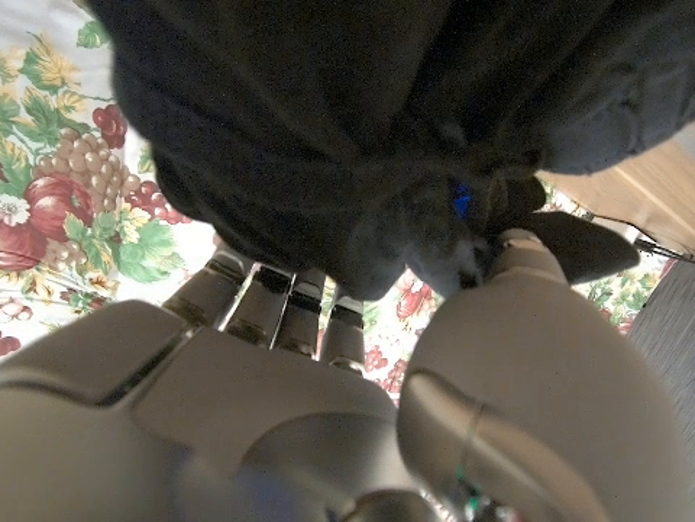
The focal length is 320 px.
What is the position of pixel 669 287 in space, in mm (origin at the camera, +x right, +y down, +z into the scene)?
(1442, 113, 1465)

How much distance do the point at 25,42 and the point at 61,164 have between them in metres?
0.111

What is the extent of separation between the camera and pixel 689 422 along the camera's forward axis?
132.7cm

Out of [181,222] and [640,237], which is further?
[640,237]

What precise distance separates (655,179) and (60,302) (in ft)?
2.436

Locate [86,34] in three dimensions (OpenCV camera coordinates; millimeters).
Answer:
(-278, -222, 341)

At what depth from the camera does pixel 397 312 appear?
0.595 m

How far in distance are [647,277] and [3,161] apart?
121.4 cm

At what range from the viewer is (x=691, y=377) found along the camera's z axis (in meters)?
1.355

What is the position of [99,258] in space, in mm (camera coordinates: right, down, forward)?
(-306, -2, 389)

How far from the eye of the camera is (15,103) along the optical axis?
339 mm

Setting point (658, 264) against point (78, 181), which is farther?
point (658, 264)

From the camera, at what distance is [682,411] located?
1.350m

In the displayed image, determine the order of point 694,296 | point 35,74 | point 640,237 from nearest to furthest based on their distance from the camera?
point 35,74 < point 640,237 < point 694,296

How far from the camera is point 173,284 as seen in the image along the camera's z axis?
43.1cm

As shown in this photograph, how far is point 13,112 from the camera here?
0.340 m

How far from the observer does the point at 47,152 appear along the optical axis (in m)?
0.358

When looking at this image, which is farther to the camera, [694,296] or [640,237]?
[694,296]

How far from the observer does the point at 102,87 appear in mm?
354

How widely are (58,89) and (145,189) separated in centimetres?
12.5

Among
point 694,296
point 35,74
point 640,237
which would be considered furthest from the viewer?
point 694,296

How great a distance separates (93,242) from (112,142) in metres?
0.114

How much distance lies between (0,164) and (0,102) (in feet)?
0.195
